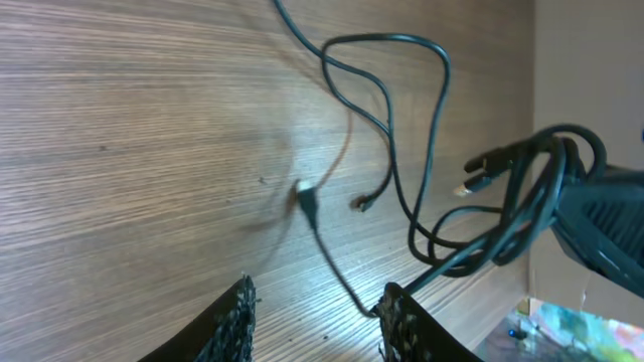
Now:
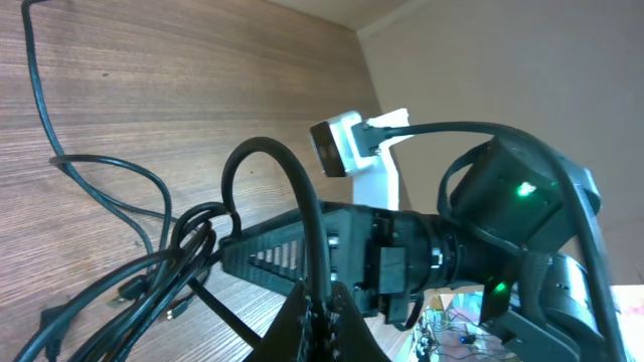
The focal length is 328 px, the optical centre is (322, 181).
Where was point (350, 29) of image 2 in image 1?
out of view
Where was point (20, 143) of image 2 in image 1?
[167, 37]
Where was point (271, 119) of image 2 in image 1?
[420, 59]
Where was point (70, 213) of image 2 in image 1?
[204, 132]
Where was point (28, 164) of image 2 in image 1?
[171, 65]
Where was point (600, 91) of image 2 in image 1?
out of view
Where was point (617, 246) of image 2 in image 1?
out of view
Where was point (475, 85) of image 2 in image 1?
out of view
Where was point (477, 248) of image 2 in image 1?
out of view
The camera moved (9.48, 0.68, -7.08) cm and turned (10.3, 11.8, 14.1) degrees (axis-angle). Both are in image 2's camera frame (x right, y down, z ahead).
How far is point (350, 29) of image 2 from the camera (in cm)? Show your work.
Match in image 1: out of view, so can't triangulate
Estimated depth: about 89.0 cm
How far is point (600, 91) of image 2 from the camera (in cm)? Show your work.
Match in image 1: out of view, so can't triangulate
Estimated depth: about 65.1 cm
